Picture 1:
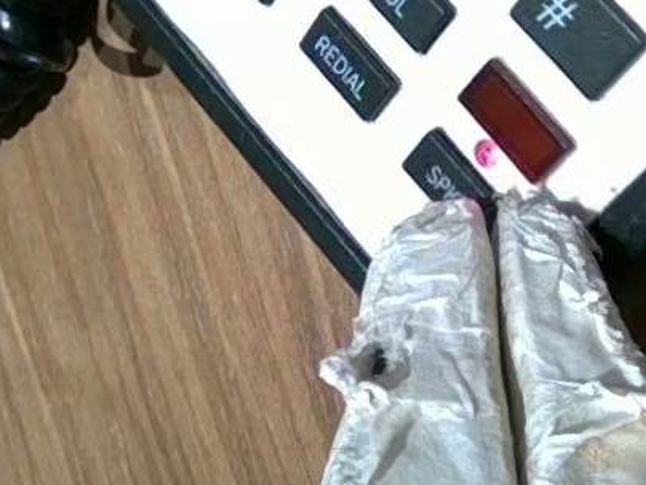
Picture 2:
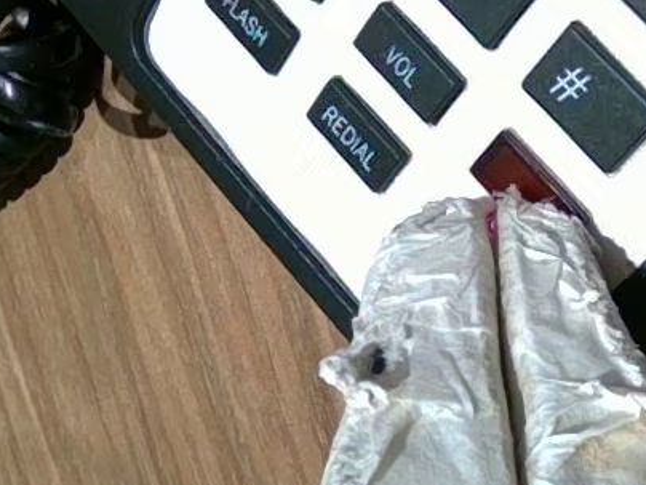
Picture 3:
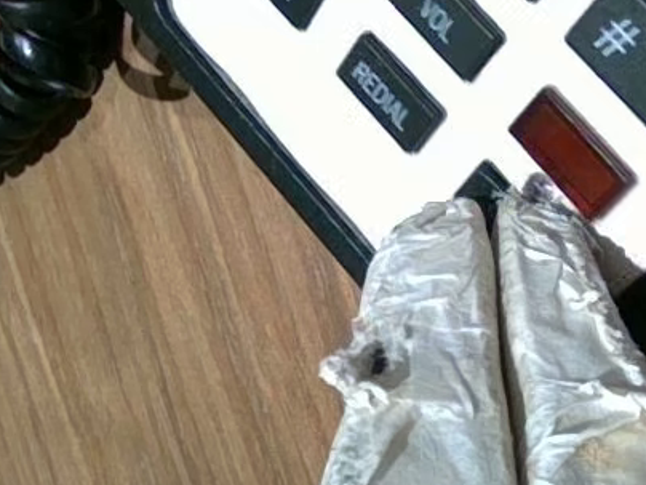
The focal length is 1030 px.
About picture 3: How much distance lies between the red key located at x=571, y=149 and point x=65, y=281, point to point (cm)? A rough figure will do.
13 cm
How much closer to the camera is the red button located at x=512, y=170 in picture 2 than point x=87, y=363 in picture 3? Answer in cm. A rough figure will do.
10 cm
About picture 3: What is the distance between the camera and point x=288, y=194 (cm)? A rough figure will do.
15 cm
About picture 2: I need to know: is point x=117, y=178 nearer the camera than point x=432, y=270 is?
no
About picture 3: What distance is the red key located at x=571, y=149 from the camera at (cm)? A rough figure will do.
12 cm
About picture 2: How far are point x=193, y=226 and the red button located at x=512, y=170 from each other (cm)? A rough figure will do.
9 cm
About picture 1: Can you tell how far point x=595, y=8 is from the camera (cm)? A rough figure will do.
12 cm
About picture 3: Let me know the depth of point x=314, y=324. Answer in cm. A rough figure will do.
19 cm
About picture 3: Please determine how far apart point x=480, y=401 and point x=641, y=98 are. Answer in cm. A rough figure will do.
4 cm
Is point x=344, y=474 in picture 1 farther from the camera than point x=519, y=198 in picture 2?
no
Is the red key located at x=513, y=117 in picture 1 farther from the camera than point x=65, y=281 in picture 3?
no
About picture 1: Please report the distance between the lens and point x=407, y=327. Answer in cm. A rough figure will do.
11 cm
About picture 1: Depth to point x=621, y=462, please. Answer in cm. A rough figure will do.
9 cm
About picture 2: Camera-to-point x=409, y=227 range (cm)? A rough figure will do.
11 cm
